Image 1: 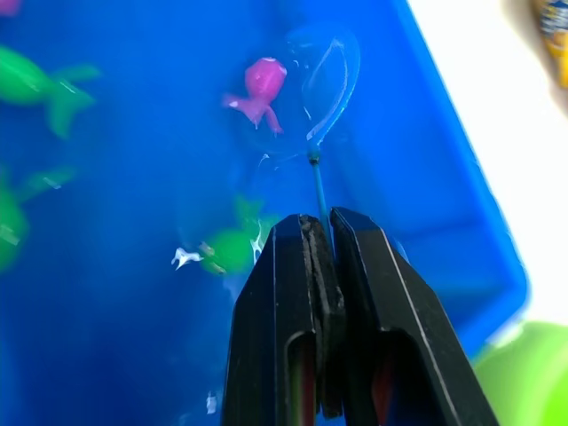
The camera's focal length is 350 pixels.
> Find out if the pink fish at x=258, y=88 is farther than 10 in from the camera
no
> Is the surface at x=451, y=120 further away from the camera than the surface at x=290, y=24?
no
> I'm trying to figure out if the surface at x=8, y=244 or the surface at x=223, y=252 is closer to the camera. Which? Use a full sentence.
Between the surface at x=223, y=252 and the surface at x=8, y=244, the nearer to the camera turns out to be the surface at x=8, y=244.
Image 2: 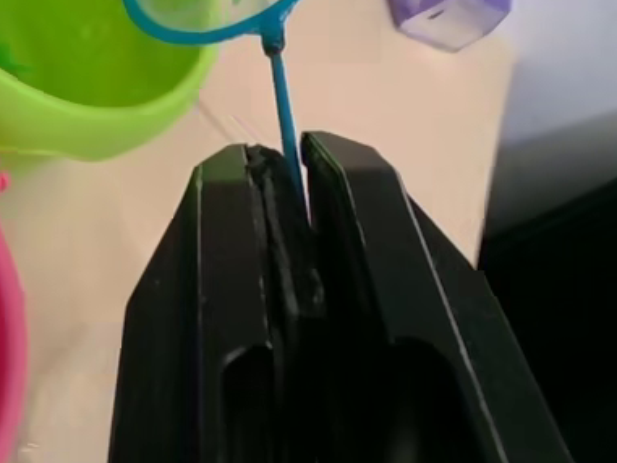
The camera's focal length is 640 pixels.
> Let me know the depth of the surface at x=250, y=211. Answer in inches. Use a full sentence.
Relative to the camera, the surface at x=250, y=211 sits at a depth of 2.8 in.
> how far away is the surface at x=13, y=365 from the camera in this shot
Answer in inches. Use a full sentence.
Along the camera's viewing axis, the surface at x=13, y=365 is 4.9 in out.
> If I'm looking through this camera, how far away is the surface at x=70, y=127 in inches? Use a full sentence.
In camera coordinates, the surface at x=70, y=127 has a depth of 6.1 in.
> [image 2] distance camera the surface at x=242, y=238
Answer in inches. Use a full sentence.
In camera coordinates, the surface at x=242, y=238 has a depth of 2.6 in.
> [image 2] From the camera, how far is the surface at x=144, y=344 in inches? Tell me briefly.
The camera depth at the surface at x=144, y=344 is 2.4 in.
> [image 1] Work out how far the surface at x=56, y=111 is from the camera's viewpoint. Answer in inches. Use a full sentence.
Along the camera's viewing axis, the surface at x=56, y=111 is 5.1 in out.
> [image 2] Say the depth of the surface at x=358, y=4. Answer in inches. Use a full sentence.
The estimated depth of the surface at x=358, y=4 from the camera is 19.7 in.
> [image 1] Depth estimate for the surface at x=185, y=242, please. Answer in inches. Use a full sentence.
The surface at x=185, y=242 lies at roughly 5.6 in from the camera.
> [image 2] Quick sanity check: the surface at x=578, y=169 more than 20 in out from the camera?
yes
